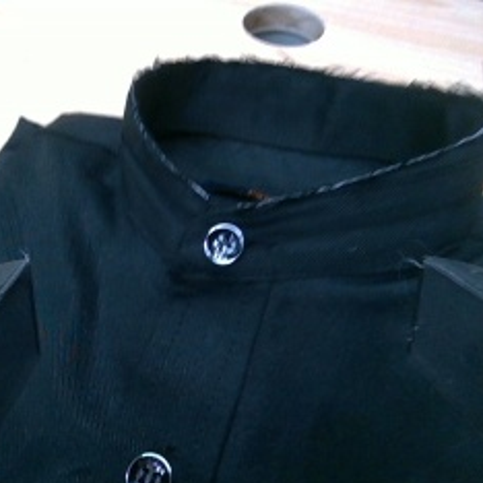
**Before I do anything, I need to know how wide the button placket at (221, 246) is.**
Approximately 0.011 meters

**What's the camera depth reading for the button placket at (221, 246)?**
Approximately 0.124 meters

